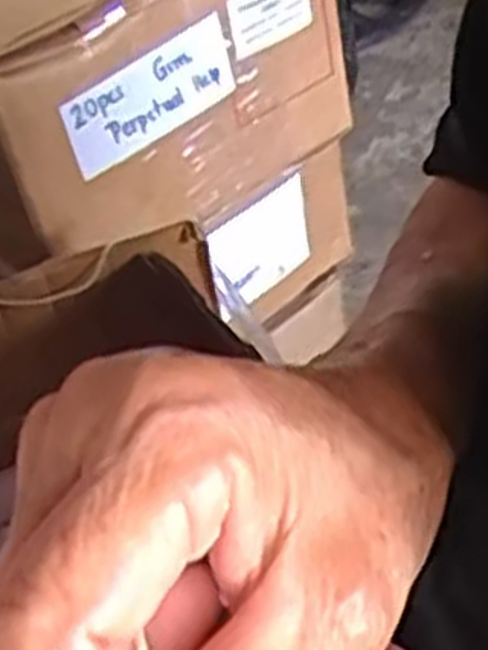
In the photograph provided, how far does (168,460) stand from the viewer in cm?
17.6

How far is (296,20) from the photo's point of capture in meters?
0.873

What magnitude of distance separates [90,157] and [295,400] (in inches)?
24.74

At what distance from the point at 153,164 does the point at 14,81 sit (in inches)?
5.53

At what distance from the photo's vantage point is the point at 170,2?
2.569 ft

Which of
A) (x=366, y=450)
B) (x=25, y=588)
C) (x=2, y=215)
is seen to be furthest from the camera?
(x=2, y=215)

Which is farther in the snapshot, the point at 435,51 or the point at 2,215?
the point at 435,51

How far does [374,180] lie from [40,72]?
948mm

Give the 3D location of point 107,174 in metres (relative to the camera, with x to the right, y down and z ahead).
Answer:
(-0.101, -0.111, 0.813)

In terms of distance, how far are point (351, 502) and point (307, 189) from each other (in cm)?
86.1

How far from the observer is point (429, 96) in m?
1.781

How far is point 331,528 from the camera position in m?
0.193

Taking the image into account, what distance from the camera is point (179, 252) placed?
2.454ft

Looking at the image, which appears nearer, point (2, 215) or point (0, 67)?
point (0, 67)

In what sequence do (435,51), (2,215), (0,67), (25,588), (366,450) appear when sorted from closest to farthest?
(25,588) → (366,450) → (0,67) → (2,215) → (435,51)

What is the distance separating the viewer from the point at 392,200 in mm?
1591

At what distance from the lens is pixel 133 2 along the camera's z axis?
0.763 meters

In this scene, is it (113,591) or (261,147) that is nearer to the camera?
(113,591)

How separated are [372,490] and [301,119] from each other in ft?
2.450

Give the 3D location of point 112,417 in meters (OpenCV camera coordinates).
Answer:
(-0.022, 0.015, 0.184)

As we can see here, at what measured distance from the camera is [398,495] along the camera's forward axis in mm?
205

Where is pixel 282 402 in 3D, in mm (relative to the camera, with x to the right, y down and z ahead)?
(7, 13, 192)

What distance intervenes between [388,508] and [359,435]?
0.047ft
